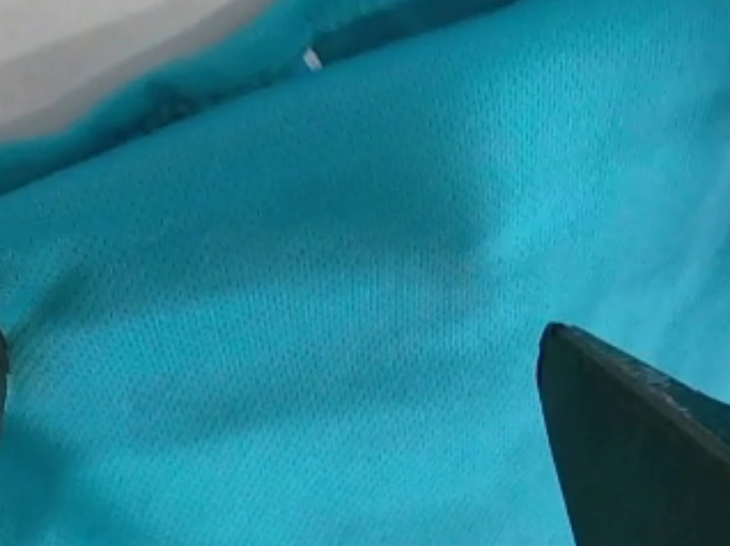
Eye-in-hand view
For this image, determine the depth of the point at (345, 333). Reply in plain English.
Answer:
In this image, the depth of the point at (345, 333) is roughly 15.8 centimeters.
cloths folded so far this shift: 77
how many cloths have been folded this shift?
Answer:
77 cloths have been folded so far this shift.
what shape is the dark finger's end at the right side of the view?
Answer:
tapered to a blunt point
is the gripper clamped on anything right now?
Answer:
no, nothing between the fingers
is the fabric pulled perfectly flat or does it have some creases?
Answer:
some soft creases
